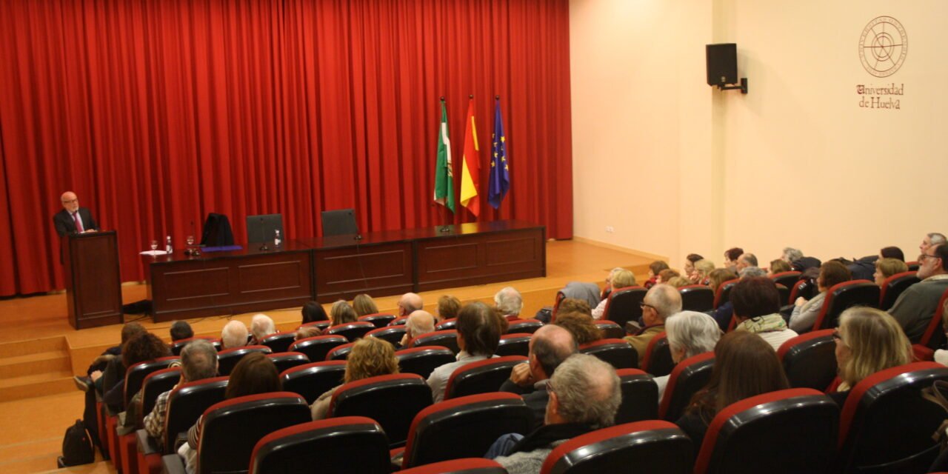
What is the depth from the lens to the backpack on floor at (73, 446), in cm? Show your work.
Edges: (77, 420), (77, 466)
True size across the line of sight ≈ 28.1 cm
Apparent size = 466 - 420 = 46 px
Focal length ≈ 870 px
Distance = focal length · true size / apparent size = 870 · 28.1 / 46 = 531.5 cm
